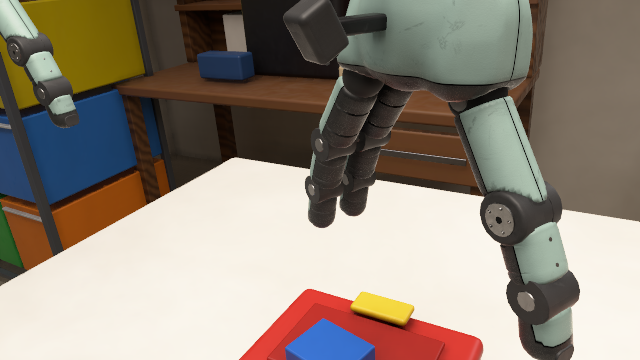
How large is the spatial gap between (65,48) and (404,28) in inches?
69.55

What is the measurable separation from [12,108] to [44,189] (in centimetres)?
29.3

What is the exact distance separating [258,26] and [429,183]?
120.8 centimetres

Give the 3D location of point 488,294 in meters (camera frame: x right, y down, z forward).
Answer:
(0.215, 0.146, 0.648)

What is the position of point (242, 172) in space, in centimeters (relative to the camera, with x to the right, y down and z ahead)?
(-16.5, -1.6, 108.0)

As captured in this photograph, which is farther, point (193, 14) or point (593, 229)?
point (193, 14)

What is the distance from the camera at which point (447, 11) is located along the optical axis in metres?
0.23

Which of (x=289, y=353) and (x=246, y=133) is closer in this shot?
(x=289, y=353)

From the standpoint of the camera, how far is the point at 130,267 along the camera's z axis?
0.77 metres

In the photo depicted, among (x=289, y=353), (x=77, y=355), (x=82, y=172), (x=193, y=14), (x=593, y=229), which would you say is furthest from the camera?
(x=193, y=14)

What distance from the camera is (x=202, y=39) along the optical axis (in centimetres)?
226.4

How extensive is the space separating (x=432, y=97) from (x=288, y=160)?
157.9 centimetres

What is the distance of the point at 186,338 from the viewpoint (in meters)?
0.61

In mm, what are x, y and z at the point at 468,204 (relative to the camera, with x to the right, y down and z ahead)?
(257, 42, 876)

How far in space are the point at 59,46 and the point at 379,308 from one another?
1.61m

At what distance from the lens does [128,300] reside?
69.0cm

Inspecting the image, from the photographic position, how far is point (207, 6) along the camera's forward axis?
205.6 centimetres

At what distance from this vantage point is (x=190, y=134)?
3.27 m

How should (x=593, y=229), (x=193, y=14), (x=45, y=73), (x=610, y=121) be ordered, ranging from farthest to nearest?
(x=193, y=14) > (x=610, y=121) > (x=593, y=229) > (x=45, y=73)

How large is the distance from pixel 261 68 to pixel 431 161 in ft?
2.59

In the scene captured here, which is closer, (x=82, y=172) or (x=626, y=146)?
(x=82, y=172)

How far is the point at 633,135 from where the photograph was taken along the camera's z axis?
200.4cm

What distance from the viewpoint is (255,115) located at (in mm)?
2935
